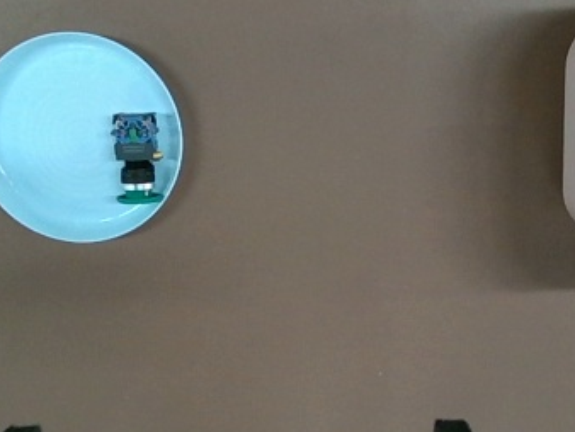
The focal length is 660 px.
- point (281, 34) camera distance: 562 millimetres
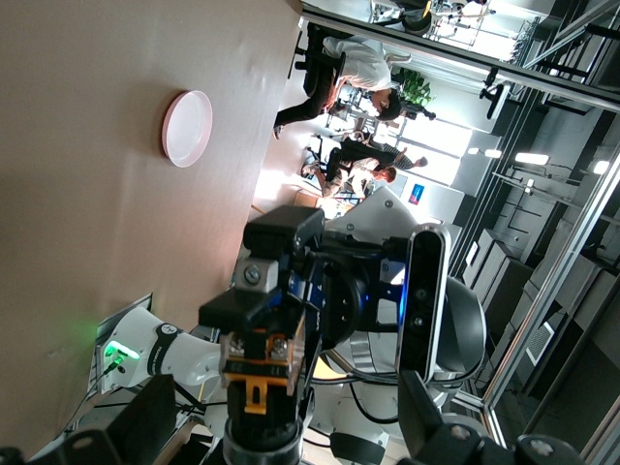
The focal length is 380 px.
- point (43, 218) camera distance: 612 millimetres
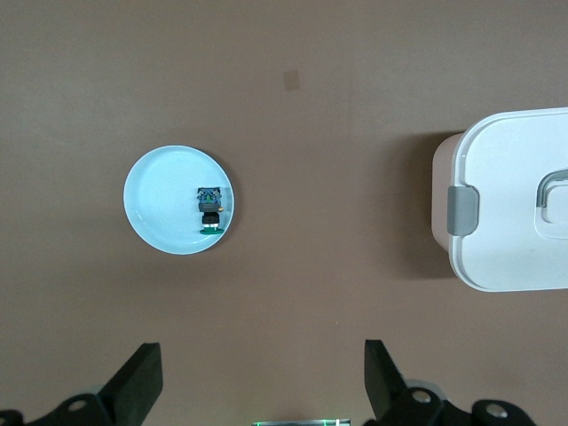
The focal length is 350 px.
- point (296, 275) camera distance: 619 millimetres
